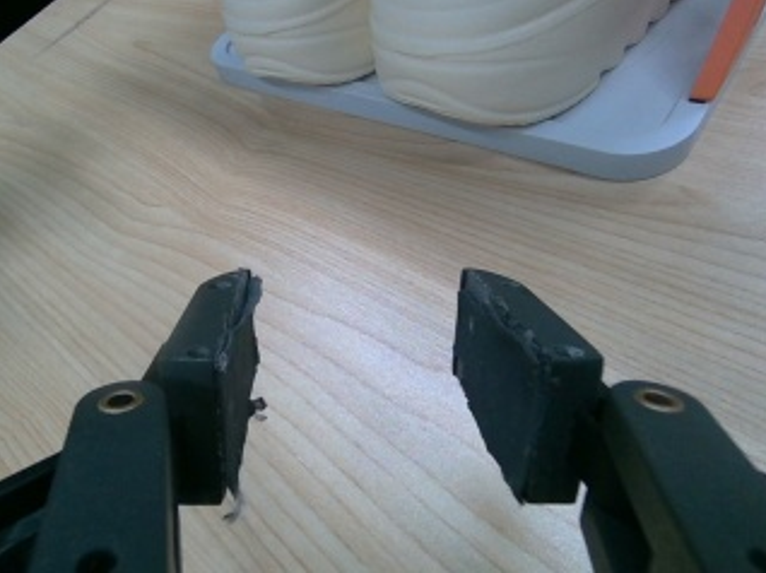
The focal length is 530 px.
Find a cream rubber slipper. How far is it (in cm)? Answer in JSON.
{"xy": [495, 61], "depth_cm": 16.5}
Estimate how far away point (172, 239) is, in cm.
23.7
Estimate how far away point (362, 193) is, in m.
0.216
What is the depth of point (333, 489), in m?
0.154
